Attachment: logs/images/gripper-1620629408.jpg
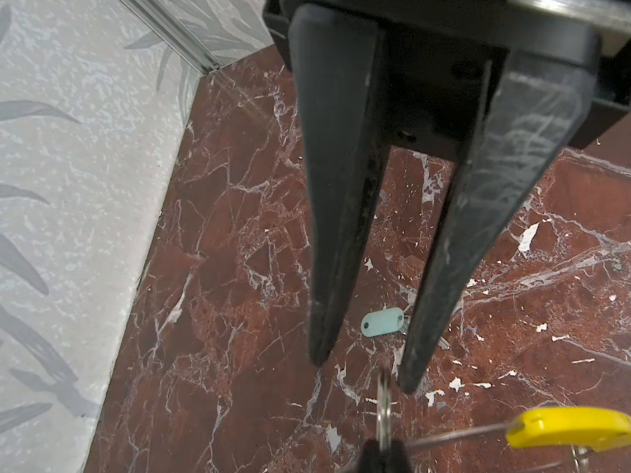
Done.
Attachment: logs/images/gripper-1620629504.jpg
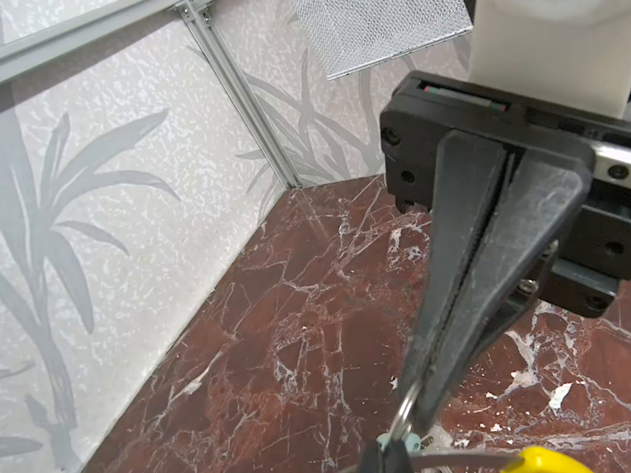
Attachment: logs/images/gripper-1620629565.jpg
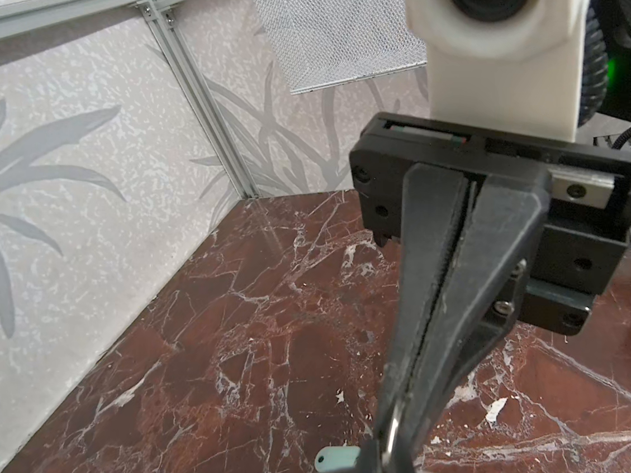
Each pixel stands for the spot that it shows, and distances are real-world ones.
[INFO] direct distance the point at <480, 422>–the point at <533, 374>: 0.069 metres
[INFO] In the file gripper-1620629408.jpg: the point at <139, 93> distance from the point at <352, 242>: 0.739 metres
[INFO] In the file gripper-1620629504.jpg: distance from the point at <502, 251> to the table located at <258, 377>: 0.444 metres
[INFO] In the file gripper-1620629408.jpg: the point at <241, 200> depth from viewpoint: 0.560 metres
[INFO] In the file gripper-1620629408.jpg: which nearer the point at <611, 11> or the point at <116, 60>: the point at <611, 11>
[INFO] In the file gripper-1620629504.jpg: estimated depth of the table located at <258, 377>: 0.493 metres
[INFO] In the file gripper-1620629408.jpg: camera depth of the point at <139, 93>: 0.727 metres
